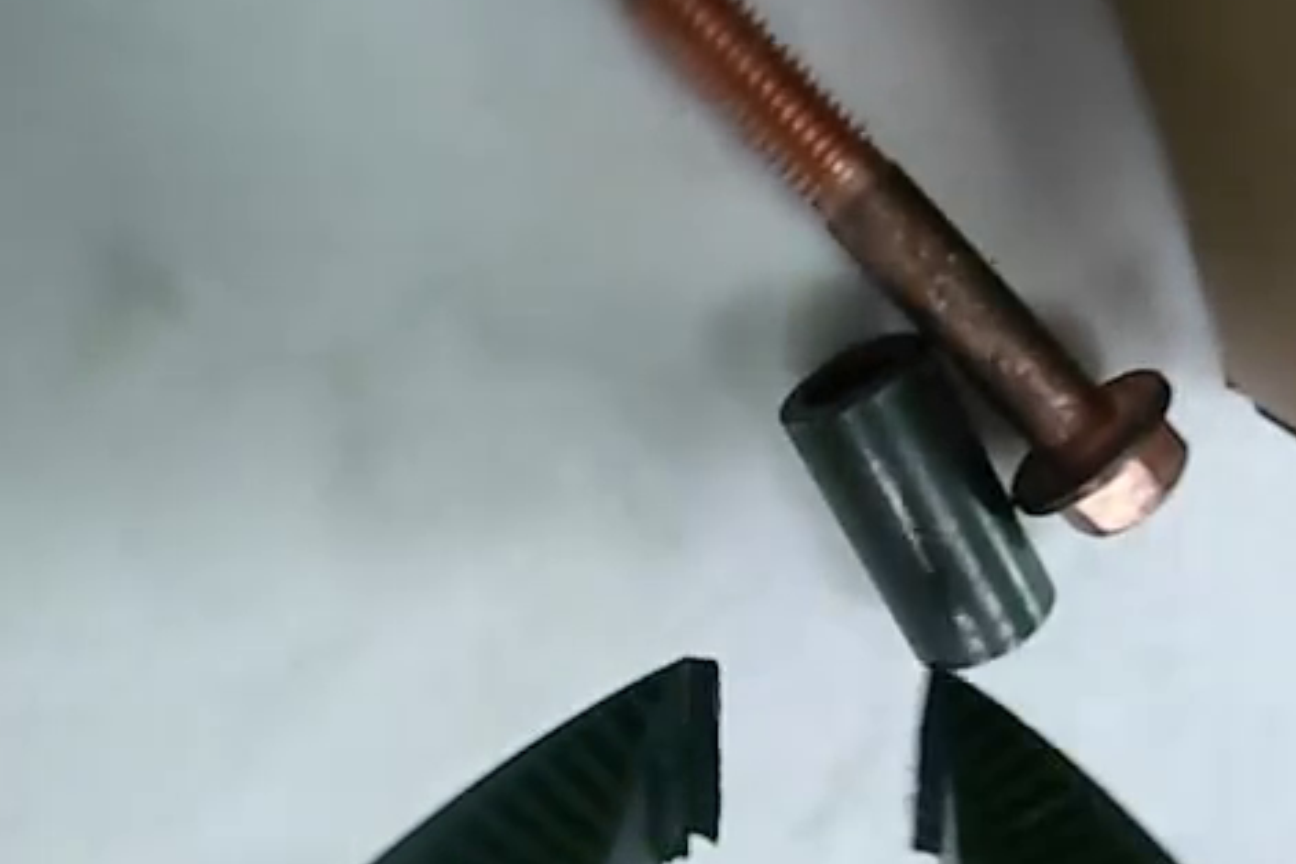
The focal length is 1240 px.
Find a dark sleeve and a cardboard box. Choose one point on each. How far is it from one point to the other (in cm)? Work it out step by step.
Dark sleeve: pixel (914, 499), depth ≈ 13.0 cm
Cardboard box: pixel (1280, 174), depth ≈ 11.0 cm
Offset across the image ≈ 4.1 cm
Depth offset = 13.0 - 11.0 = 2.0 cm
Total distance = sqrt(offset across the image^2 + depth offset^2) = sqrt(4.1^2 + 2.0^2) = 4.6 cm
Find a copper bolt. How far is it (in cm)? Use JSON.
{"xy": [881, 213], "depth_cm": 12.5}
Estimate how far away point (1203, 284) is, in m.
0.142
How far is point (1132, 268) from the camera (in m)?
0.140
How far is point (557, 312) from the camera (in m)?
0.135
